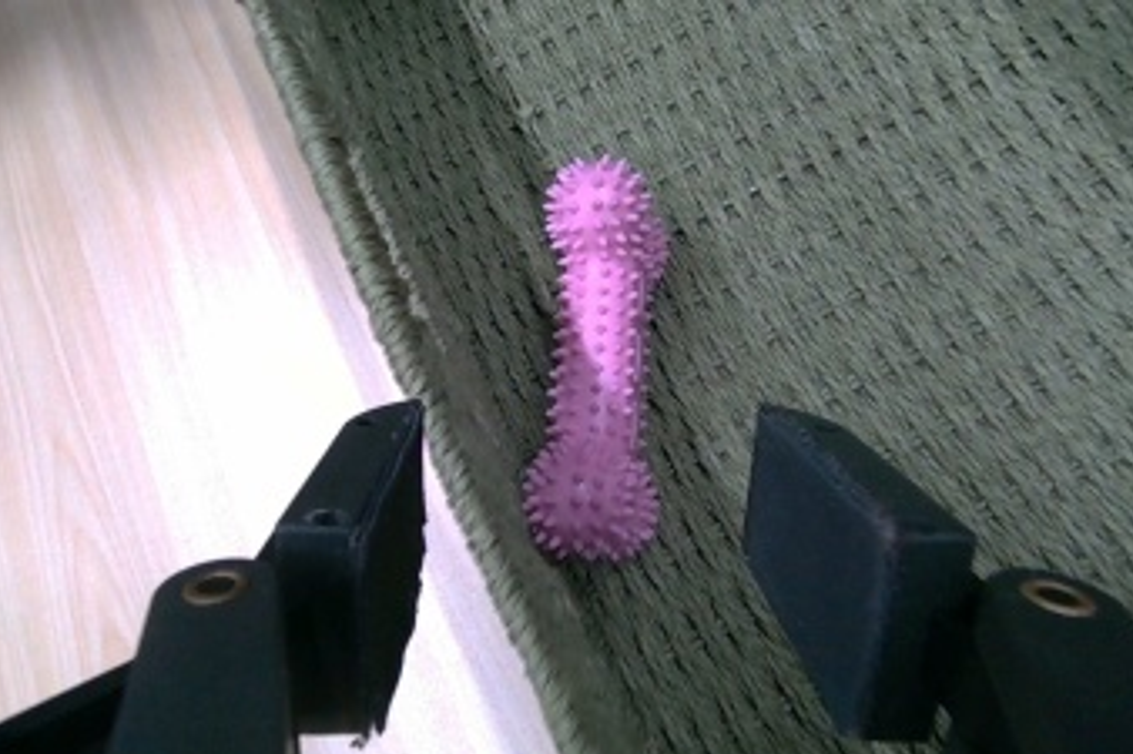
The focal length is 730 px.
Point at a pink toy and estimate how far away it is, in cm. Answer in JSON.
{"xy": [598, 393], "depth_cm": 21.1}
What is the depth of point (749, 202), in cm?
26.0
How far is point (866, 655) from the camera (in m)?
0.073
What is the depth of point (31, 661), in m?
0.285
